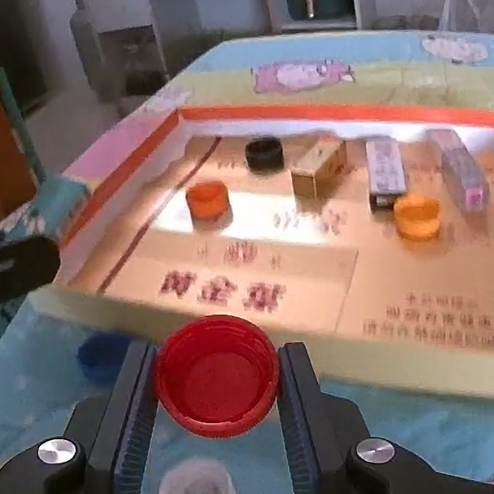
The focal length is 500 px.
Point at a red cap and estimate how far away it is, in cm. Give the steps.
Pixel: (214, 368)
Edge pixels: (216, 315), (216, 437)
Size in the image = 437 - 315 = 122 px
Actual size ~ 3.0 cm
Distance = focal length * actual size / size in the image = 500 * 3.0 / 122 = 12.3 cm
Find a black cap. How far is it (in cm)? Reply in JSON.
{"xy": [263, 154], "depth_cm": 38.9}
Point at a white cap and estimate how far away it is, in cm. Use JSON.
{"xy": [196, 491], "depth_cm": 18.0}
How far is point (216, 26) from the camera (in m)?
2.089
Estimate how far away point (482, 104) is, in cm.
40.5
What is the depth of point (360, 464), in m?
0.074
